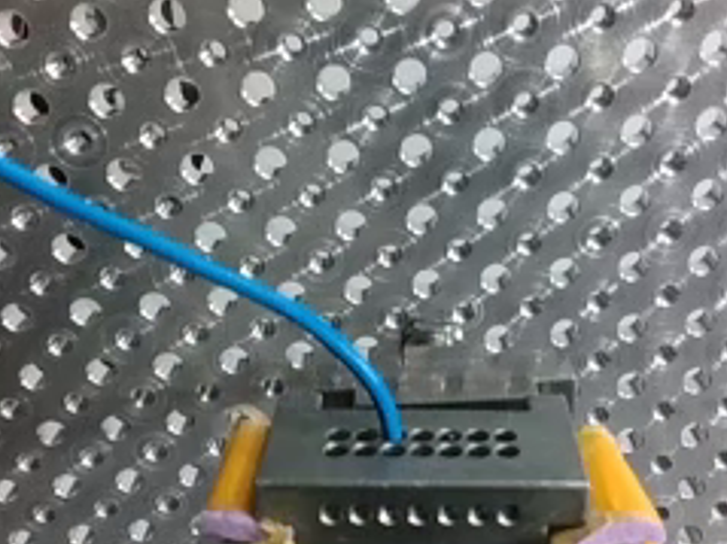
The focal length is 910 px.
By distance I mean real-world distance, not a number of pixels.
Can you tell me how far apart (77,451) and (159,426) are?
0.029 metres

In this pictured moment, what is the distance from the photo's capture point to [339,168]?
25.3 cm

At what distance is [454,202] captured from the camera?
0.839 feet

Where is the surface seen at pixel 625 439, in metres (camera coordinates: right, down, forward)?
(0.084, 0.053, 0.287)

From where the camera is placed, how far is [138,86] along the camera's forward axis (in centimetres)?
24.6

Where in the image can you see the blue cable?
(111, 223)

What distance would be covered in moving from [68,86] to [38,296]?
0.062m

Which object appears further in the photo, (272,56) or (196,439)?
(196,439)

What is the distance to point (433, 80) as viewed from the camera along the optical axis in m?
0.244

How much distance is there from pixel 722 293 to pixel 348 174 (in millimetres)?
115

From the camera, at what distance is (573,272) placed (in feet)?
0.864

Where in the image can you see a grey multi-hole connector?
(427, 493)

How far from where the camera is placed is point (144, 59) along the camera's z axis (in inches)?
9.61

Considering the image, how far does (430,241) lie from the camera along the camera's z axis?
260 mm

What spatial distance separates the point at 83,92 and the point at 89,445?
4.30 inches

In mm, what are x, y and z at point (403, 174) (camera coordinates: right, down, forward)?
(11, -27, 253)

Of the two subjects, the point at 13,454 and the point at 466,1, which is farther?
the point at 13,454

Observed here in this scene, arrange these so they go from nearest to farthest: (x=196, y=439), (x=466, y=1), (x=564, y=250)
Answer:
(x=466, y=1), (x=564, y=250), (x=196, y=439)

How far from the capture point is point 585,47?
0.785ft
